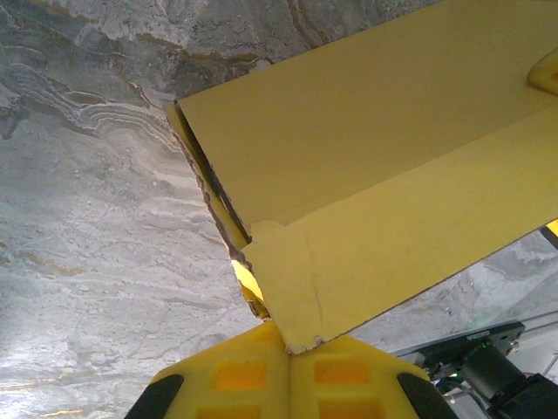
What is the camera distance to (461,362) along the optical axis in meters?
0.471

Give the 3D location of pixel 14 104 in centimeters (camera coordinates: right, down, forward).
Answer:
(-12.8, -5.0, 16.1)

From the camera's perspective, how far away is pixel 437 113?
11.5 centimetres

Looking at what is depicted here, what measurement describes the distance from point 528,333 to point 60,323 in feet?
2.123

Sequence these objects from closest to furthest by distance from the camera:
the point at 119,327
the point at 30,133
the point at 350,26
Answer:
the point at 30,133 → the point at 350,26 → the point at 119,327

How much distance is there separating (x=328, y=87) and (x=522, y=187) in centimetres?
8.1

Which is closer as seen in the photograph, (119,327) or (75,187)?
(75,187)

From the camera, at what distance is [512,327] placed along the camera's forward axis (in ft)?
1.633

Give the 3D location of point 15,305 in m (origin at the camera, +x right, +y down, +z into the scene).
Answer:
(-0.165, 0.058, 0.209)

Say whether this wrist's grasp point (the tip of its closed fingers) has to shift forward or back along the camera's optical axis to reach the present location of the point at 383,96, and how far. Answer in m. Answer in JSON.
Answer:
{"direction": "forward", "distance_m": 0.035}

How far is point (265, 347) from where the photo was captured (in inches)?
2.89

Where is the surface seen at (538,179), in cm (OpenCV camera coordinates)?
(6.9, -0.8, 9.2)

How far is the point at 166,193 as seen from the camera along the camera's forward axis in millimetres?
211

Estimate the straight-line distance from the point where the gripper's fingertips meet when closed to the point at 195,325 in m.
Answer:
0.201

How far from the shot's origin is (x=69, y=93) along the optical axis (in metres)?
0.168

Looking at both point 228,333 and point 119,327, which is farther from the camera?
point 228,333

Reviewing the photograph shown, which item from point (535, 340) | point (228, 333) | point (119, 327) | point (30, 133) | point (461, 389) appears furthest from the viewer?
point (535, 340)

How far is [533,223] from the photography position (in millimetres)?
85

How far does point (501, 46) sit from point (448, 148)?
0.238 ft

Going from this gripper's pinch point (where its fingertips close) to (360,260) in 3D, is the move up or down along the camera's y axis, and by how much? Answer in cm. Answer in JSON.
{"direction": "up", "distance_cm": 2.3}

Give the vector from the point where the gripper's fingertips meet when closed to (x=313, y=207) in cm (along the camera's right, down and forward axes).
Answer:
(0.7, -3.6, 0.1)

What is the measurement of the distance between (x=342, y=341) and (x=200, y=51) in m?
0.164

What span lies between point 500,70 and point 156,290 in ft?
0.766

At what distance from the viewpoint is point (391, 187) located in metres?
0.095

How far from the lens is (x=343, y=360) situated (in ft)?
0.229

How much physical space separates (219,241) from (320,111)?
142mm

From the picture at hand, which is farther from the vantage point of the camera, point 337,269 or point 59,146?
point 59,146
